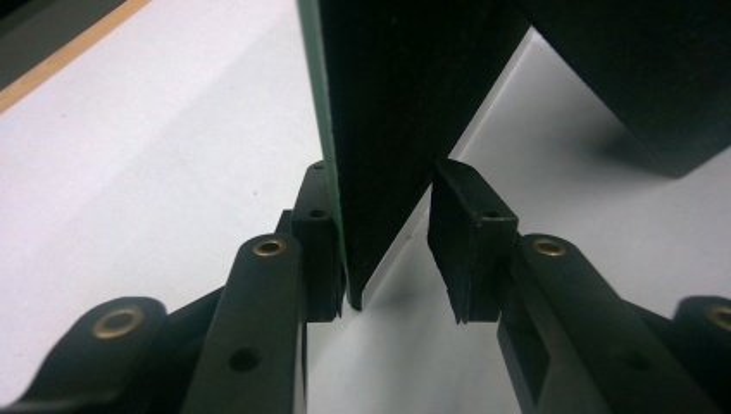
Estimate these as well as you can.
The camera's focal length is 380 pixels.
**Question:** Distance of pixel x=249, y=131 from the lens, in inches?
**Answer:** Roughly 7.6 in

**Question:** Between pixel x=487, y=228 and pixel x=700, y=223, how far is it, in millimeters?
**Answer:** Roughly 95 mm

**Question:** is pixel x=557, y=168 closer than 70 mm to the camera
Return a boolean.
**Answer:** False

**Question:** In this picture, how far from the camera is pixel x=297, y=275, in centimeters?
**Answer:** Roughly 6.9 cm

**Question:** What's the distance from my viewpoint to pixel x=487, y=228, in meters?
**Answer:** Roughly 0.078 m

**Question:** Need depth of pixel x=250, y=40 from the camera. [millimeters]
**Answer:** Roughly 244 mm

